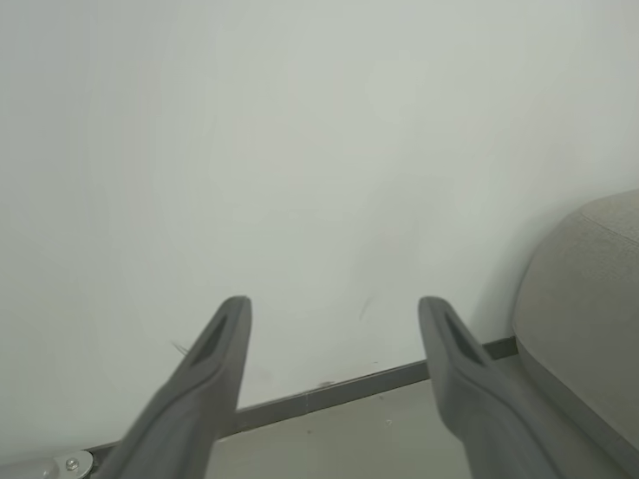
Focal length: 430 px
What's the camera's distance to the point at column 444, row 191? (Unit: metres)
About 0.553 m.
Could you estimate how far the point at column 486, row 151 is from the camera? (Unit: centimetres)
About 54.1 cm.
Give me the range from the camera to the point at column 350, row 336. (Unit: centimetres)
About 62.7 cm.
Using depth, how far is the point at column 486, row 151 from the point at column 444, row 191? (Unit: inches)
About 2.9 in.
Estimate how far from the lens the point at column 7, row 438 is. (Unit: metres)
About 0.531 m.
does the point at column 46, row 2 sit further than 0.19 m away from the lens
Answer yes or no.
Yes.
